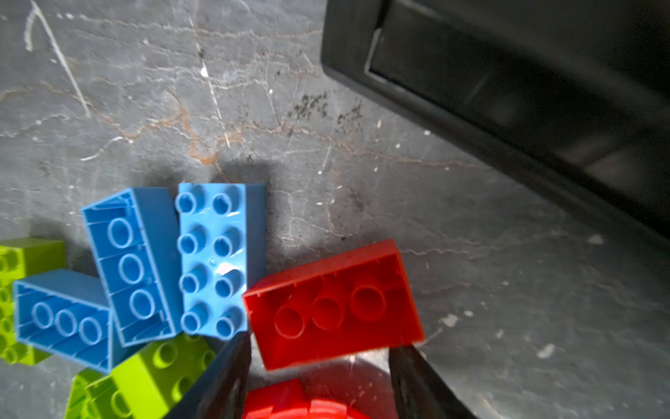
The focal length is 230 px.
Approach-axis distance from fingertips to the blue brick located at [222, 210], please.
~2.6 centimetres
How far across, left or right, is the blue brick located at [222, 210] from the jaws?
left: 4.0 centimetres
